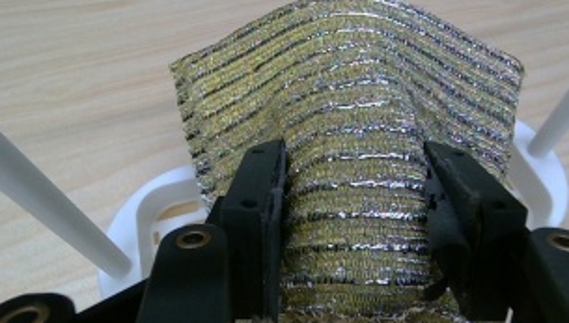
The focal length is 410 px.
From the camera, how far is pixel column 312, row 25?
11.6 centimetres, roughly.

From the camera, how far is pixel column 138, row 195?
14.6 centimetres, roughly.

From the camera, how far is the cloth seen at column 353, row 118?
9.3 centimetres, roughly.

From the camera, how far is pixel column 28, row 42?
23.3 centimetres, roughly.

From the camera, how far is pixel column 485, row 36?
21.8 centimetres, roughly.

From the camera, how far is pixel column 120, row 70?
21.8 centimetres, roughly.

